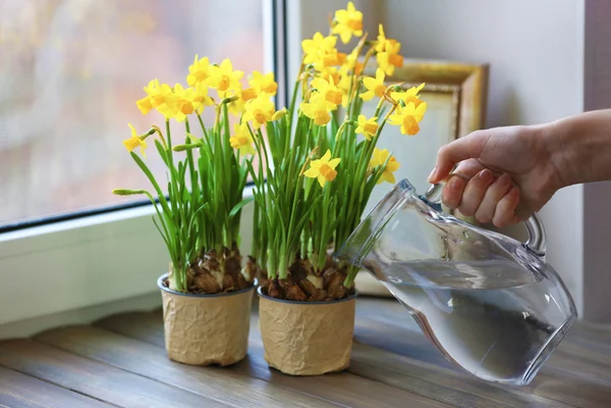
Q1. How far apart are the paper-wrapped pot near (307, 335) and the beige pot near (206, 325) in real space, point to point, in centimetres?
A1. 10 cm

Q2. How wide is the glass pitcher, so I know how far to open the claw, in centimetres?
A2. 14 cm

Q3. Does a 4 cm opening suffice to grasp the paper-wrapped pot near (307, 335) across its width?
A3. No

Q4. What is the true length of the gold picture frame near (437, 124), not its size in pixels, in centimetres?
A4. 29 cm

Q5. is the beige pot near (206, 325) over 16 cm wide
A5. No

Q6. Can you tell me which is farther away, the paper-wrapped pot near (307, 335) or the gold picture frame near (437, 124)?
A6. The gold picture frame

